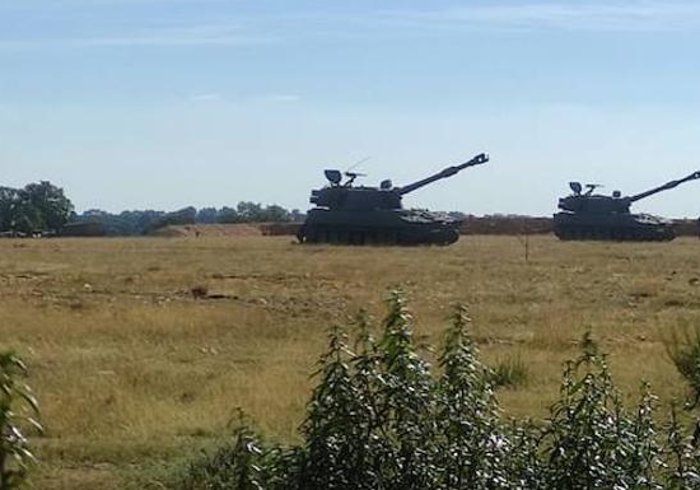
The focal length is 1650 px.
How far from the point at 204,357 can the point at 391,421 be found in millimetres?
9853

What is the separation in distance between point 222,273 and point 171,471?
23.8 m

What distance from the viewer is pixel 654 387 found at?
543 inches

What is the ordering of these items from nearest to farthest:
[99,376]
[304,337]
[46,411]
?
[46,411] < [99,376] < [304,337]

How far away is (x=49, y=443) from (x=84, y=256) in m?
29.6

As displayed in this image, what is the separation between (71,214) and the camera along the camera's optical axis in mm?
75812

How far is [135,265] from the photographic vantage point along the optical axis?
116ft

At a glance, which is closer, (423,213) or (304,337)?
(304,337)

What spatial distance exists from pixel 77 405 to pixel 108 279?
1766cm

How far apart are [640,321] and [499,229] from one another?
50519 millimetres

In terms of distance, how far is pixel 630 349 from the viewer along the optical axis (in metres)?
17.6

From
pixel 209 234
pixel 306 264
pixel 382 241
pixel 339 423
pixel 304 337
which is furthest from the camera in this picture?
pixel 209 234

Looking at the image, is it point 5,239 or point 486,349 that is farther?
point 5,239

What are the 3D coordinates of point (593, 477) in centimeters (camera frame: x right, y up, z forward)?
(95, -91, 647)

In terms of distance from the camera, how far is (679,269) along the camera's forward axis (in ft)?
120

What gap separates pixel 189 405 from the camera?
12625mm

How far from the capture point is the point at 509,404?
41.2 ft

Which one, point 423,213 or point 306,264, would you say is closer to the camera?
point 306,264

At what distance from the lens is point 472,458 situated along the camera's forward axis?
6586 millimetres

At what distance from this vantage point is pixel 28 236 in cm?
6205

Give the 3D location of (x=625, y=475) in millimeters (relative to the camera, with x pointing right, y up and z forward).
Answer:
(1087, -909, 6520)

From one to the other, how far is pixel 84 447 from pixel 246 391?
291 cm

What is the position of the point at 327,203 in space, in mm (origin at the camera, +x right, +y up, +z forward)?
(-698, 1310, 51334)
